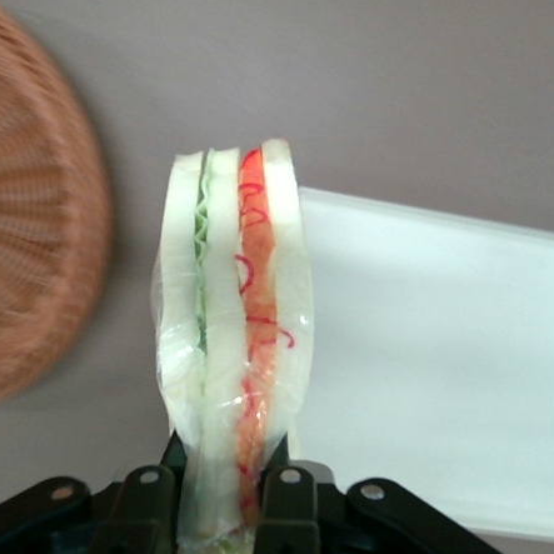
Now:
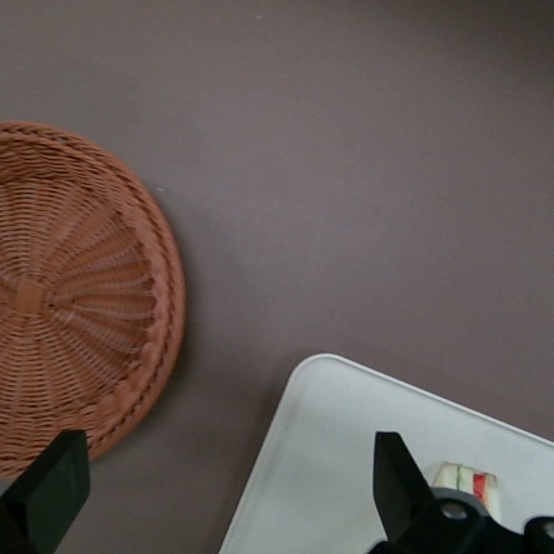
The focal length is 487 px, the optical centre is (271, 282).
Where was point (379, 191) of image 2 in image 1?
out of view
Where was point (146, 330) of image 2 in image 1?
[62, 208]
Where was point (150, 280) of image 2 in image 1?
[47, 141]
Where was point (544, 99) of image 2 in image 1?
out of view
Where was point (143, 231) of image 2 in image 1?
[12, 72]
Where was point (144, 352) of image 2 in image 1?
[68, 236]
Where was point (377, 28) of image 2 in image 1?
out of view
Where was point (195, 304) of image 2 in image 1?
[116, 162]
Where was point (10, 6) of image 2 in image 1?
out of view
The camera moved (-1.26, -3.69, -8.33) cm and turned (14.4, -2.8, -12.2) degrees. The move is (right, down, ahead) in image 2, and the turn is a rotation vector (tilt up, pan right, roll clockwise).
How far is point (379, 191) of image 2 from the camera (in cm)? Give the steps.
In image 1: out of view, so can't triangulate
Depth ~ 44.2 cm
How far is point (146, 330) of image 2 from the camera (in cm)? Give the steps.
In image 1: (62, 208)
Lens distortion: small
With the camera's turn undone = (62, 208) rotated by (-14.4, 2.8, 12.2) degrees = (100, 292)
Disparity in x = 100 - 146 = -46 px
Pixels from centre = 100 - 271 = -171 px
Depth = (focal length * move right - pixels from centre * move ahead) / disparity = (487 * (-1.26) - (-171) * (-8.33)) / (-46) = (-613.62 - 1424.43) / (-46) = -2038.05 / (-46) = 44.3 cm
